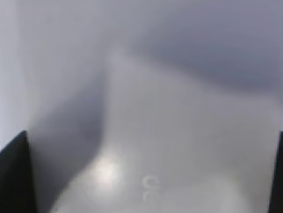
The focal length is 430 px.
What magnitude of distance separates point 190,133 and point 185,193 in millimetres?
17

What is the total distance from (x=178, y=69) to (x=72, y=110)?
0.03 m

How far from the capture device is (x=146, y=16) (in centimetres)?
9.3

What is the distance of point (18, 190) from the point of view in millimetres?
101

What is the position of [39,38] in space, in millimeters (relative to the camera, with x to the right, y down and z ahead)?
(-23, -15, 97)

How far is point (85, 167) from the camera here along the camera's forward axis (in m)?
0.11

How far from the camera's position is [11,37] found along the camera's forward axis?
0.26 metres

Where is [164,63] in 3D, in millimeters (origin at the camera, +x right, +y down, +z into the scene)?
(5, -10, 97)

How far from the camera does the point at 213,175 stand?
4.27 inches

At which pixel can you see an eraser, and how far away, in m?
(162, 162), 0.107 m

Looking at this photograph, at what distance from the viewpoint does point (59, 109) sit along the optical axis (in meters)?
0.10

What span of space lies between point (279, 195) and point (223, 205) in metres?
0.01

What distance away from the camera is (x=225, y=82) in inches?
3.85

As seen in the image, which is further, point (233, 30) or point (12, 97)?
point (12, 97)

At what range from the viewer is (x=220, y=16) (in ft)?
0.30

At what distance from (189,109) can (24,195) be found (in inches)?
1.73

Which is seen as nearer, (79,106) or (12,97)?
(79,106)
